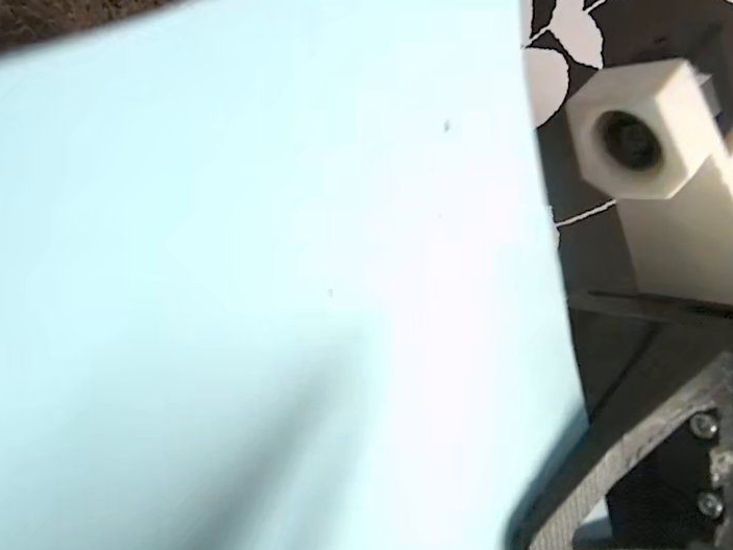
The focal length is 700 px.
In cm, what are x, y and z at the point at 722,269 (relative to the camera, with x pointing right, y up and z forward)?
(10.0, 0.1, 18.5)

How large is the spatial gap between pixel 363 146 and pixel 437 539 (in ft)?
0.25

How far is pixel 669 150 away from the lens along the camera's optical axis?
0.16 m

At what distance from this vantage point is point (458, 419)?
139 mm

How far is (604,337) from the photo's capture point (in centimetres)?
18.7

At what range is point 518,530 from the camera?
158 mm

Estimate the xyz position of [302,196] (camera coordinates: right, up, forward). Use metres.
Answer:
(-0.007, 0.010, 0.090)

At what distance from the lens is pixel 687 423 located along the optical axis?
17.3cm

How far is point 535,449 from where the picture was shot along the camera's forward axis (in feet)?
0.53

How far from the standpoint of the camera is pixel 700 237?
0.604 feet

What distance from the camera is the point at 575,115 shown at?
0.18m

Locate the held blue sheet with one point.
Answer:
(34,335)
